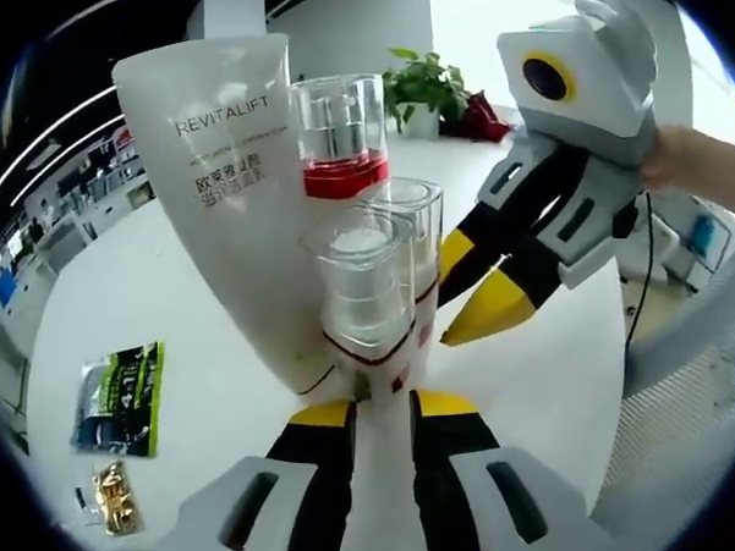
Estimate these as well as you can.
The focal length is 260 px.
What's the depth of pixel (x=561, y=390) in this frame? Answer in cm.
approx. 13.1 centimeters
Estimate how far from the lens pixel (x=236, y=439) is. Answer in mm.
approx. 129 millimeters
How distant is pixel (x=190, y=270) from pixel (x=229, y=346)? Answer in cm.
approx. 16.3 centimeters
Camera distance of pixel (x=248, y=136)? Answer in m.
approx. 0.064 meters
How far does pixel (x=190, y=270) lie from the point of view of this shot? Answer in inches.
approx. 11.1 inches
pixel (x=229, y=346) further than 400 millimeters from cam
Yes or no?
no
